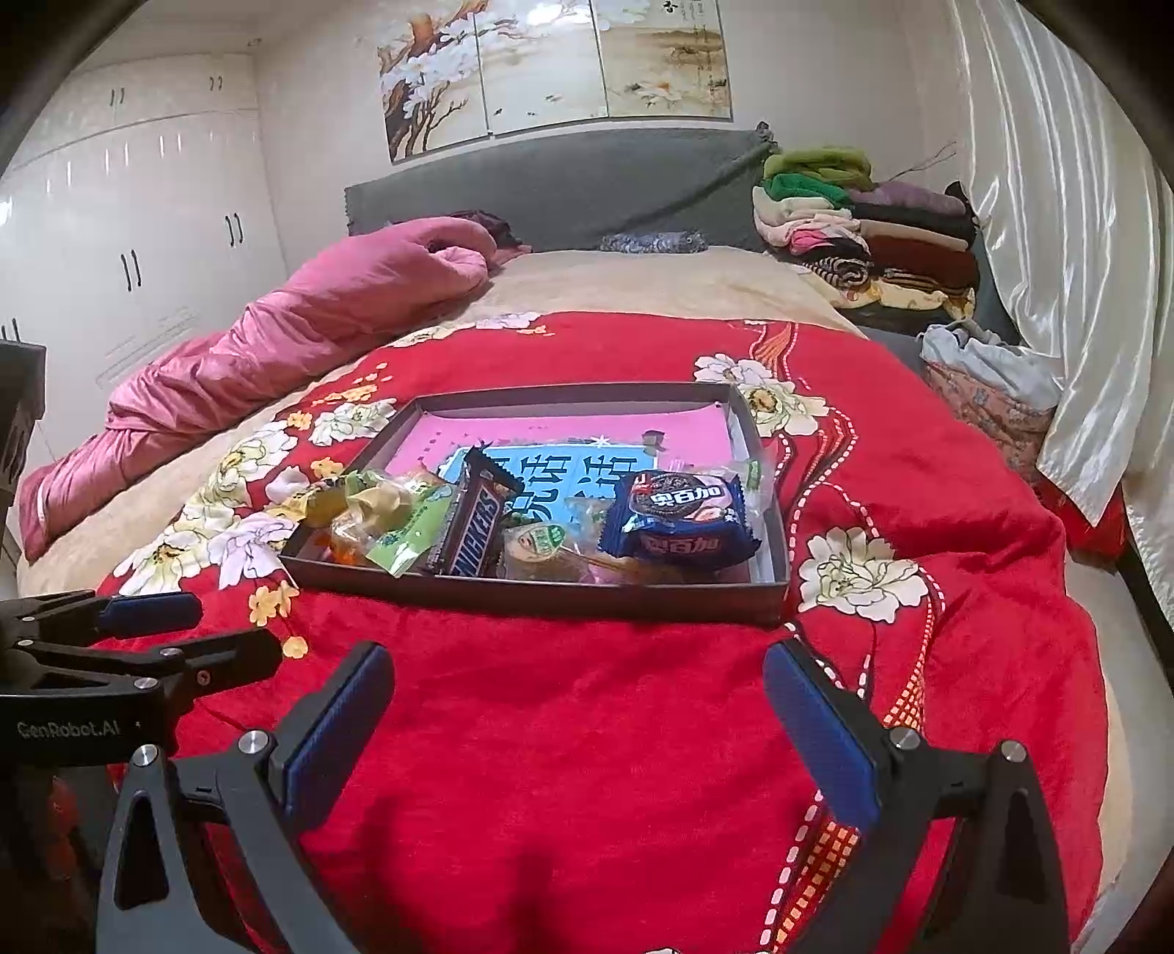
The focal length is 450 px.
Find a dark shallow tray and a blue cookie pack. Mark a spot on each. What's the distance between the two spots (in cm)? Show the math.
Dark shallow tray: at (543, 599), depth ≈ 21.3 cm
Blue cookie pack: at (678, 525), depth ≈ 19.3 cm
Offset in the image plane ≈ 7.0 cm
Depth offset = 21.3 − 19.3 = 2.0 cm
Distance = √(offset in the image plane² + depth offset²) = √(7.0² + 2.0²) = 7.3 cm
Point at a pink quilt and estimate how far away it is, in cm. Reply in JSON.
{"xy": [293, 330], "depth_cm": 65.1}
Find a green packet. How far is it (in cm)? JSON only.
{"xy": [408, 531], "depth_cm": 24.5}
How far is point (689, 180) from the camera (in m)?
1.558
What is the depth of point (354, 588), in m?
0.237
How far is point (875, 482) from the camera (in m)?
0.262
